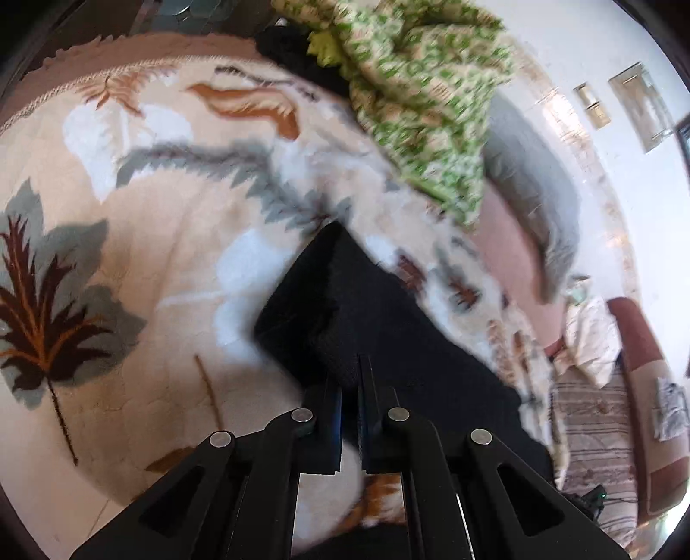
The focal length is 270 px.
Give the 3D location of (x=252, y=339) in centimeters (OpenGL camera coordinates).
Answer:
(-5.3, -2.5, -13.9)

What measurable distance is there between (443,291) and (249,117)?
315mm

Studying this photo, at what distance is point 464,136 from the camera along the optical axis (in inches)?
17.88

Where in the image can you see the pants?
[388,328]

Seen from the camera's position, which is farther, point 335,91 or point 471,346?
point 335,91

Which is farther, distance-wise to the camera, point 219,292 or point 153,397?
point 219,292

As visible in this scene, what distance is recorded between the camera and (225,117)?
0.196 m

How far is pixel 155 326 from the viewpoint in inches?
4.10

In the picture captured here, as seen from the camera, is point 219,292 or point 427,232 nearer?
point 219,292

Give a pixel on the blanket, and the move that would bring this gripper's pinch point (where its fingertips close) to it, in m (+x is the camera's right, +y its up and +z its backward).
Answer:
[151, 259], offset (-0.106, 0.054, 0.018)

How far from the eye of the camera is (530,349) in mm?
613

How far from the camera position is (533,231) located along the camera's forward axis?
1.927 ft

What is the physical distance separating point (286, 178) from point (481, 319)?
0.360 meters

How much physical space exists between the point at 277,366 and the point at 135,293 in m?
0.088

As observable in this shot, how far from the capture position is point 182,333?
0.113 meters

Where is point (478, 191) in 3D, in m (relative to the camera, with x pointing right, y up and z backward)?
(0.297, 0.236, -0.525)

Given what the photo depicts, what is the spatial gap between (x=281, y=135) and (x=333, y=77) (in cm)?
32.4

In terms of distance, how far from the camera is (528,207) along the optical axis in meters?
0.547

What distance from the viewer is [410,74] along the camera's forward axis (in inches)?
12.45
